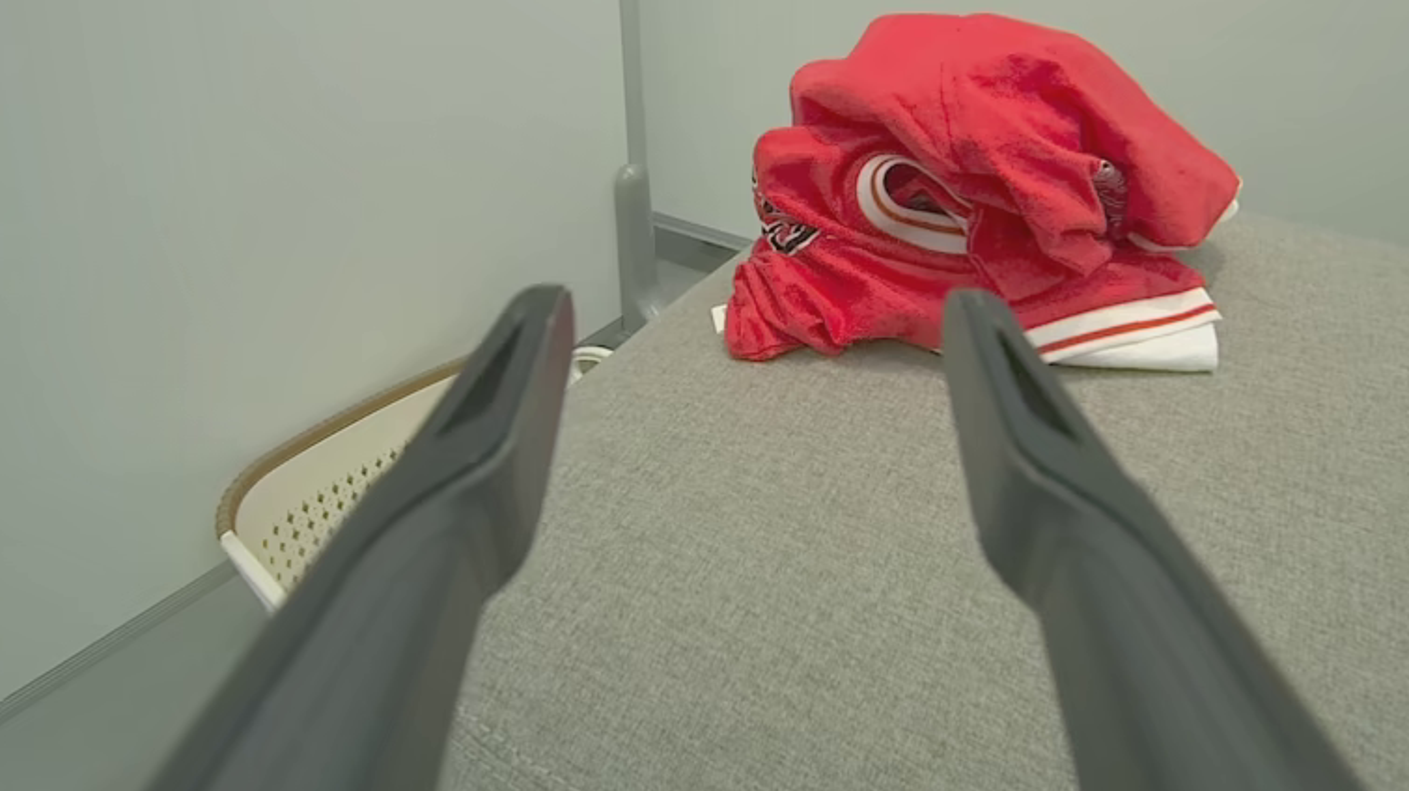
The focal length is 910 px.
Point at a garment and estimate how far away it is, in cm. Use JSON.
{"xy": [975, 187], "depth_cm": 35.0}
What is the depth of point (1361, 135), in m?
0.733
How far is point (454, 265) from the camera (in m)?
0.760
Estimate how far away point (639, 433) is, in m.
0.369
